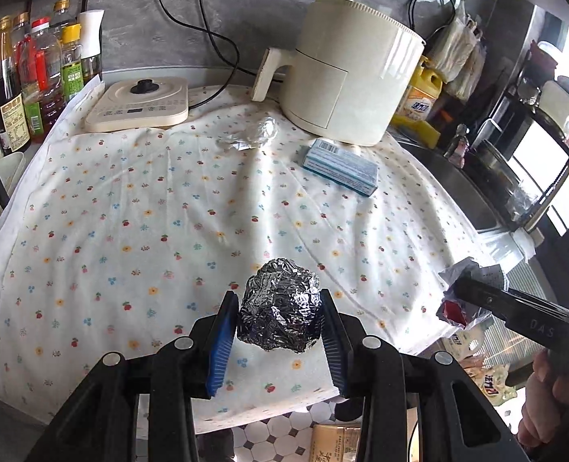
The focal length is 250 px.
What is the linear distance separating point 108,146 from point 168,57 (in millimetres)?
294

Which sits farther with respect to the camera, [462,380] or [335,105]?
[335,105]

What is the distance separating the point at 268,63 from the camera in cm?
36.1

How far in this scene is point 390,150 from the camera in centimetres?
45.8

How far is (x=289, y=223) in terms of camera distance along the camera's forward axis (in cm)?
26.2

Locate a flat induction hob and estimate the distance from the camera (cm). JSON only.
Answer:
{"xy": [139, 103], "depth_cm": 31.5}

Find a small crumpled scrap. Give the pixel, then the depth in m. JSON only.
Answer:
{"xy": [254, 135], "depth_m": 0.312}

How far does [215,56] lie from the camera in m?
0.435

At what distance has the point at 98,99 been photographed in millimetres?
333

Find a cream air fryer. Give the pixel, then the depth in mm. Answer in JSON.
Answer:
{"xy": [349, 73], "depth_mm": 319}

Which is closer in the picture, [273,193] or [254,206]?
[254,206]

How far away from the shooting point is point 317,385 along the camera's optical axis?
163 mm

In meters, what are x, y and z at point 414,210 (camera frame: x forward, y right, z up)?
(0.353, 0.204, 0.033)

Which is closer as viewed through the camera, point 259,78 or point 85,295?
point 85,295

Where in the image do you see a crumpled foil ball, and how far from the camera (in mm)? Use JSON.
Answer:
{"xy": [281, 305], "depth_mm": 101}

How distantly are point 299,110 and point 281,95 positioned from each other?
7.9cm

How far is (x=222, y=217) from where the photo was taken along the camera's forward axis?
240 mm

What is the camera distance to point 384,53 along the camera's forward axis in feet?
0.959

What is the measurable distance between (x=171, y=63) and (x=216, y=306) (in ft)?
1.708

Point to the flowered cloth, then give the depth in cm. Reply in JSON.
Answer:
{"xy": [155, 218], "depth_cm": 21.8}

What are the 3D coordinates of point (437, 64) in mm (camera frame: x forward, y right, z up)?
(494, 445, 482)

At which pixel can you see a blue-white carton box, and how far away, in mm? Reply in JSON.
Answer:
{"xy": [341, 166], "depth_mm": 326}

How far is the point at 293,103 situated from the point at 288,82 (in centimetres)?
4.7
